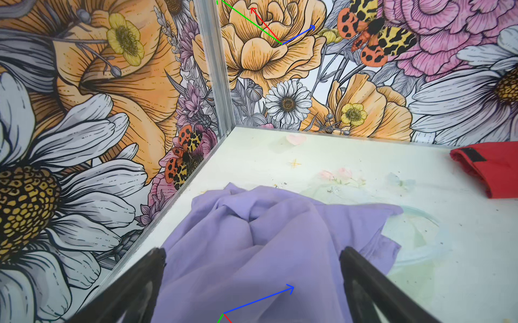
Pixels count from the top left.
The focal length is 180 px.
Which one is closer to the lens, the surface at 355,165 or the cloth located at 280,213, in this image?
the cloth located at 280,213

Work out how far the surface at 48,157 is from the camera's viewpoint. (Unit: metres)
0.220 metres

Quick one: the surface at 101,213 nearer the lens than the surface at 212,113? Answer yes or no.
yes

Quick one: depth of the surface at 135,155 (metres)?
0.327 metres

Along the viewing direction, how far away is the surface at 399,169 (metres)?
0.361 metres

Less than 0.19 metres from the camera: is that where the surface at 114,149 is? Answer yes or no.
no

